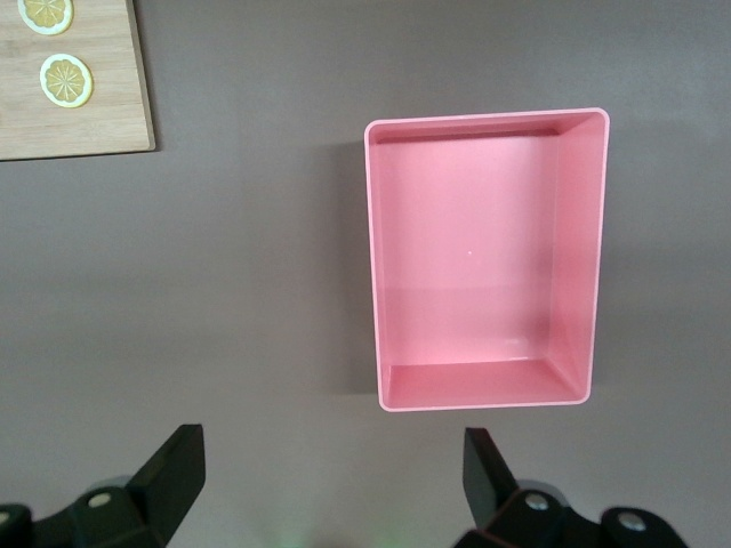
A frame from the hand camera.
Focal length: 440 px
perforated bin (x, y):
not found
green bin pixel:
no green bin in view
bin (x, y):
486,256
